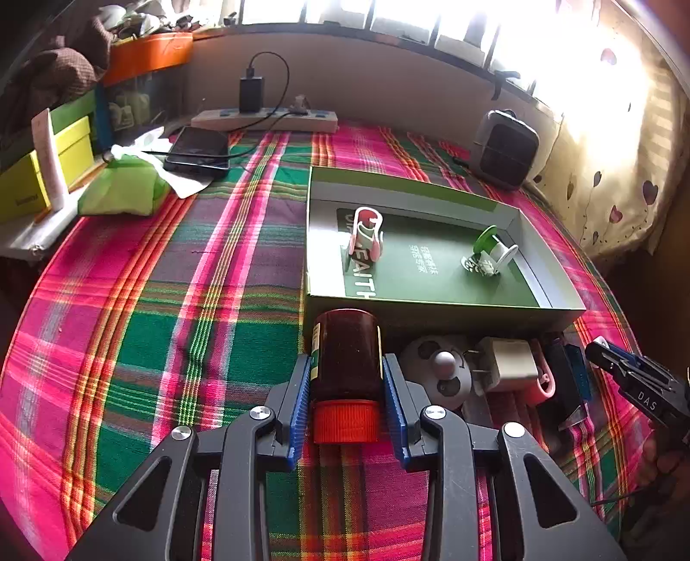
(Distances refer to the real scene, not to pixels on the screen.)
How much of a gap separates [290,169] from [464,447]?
11.53 inches

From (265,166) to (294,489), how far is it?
0.959 ft

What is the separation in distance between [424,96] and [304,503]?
26.07 inches

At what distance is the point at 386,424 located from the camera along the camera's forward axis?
100 mm

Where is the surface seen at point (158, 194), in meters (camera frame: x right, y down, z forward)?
(-0.169, -0.090, 0.186)

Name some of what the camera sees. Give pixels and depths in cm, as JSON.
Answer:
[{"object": "round white gadget", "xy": [440, 373], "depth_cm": 12.5}, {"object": "pink clip", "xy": [367, 233], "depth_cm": 19.6}, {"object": "white charger plug", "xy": [509, 363], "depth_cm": 13.5}, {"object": "green open box", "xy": [431, 304], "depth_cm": 13.4}, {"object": "orange-red cap", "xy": [346, 422], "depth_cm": 9.0}, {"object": "green-and-white spool", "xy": [492, 253], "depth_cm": 20.6}]

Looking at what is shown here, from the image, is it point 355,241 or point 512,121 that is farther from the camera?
point 512,121

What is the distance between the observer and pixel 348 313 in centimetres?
11.7

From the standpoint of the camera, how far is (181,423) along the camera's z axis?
0.339 feet

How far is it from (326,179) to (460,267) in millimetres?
142

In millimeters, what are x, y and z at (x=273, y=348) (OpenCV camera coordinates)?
(-39, 30, 141)

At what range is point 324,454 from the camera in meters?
0.110

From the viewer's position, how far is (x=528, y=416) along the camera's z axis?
0.134 m

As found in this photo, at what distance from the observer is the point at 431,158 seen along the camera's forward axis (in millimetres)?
406

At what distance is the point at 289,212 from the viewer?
22.2 cm

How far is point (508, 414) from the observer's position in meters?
0.134

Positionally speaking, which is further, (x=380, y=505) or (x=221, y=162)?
(x=221, y=162)
